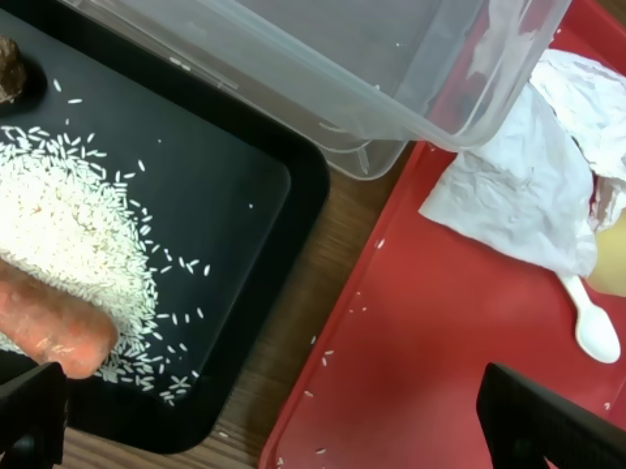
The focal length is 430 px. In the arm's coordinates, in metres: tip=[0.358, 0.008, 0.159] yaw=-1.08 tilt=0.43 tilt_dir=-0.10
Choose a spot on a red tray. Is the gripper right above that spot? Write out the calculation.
Red tray: at (449, 308)
Where the gripper would land: (208, 262)
Offset right in the image ≈ 0.172 m
Offset up in the image ≈ -0.040 m
Image right, in the arm's axes = (cos(yaw), sin(yaw)) = (cos(-1.08), sin(-1.08)) = (0.471, -0.882)
Image up, in the arm's axes = (-sin(yaw), cos(yaw)) = (0.882, 0.471)
Move = offset right × image right + offset up × image up = 0.172 × (0.471, -0.882) + (-0.040) × (0.882, 0.471) = (0.046, -0.171) m
Goal = tip + move = (0.358, 0.008) + (0.046, -0.171) = (0.404, -0.163) m
Distance to move = √(0.046² + (-0.171)²) = 0.177 m
Lined up (within 0.02 m)? 0.177 ≥ 0.02, so no
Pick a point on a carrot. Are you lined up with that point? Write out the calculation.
Carrot: at (55, 325)
Where the gripper would land: (208, 262)
Offset right in the image ≈ -0.078 m
Offset up in the image ≈ -0.023 m
Image right, in the arm's axes = (cos(yaw), sin(yaw)) = (cos(-1.08), sin(-1.08)) = (0.471, -0.882)
Image up, in the arm's axes = (-sin(yaw), cos(yaw)) = (0.882, 0.471)
Move = offset right × image right + offset up × image up = -0.078 × (0.471, -0.882) + (-0.023) × (0.882, 0.471) = (-0.057, 0.058) m
Goal = tip + move = (0.358, 0.008) + (-0.057, 0.058) = (0.301, 0.066) m
Distance to move = √((-0.057)² + 0.058²) = 0.081 m
Lined up (within 0.02 m)? 0.081 ≥ 0.02, so no
